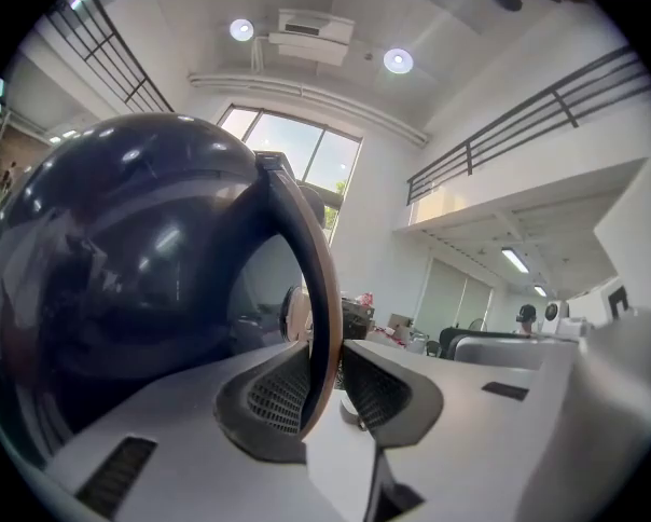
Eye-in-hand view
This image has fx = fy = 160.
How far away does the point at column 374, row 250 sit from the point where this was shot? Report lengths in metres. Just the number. 3.157
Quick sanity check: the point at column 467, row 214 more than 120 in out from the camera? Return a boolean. false
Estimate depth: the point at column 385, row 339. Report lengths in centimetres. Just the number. 244.5
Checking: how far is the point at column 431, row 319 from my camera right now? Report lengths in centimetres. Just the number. 336.1
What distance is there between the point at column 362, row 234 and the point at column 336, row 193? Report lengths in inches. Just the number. 41.7
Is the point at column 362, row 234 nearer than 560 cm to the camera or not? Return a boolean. true
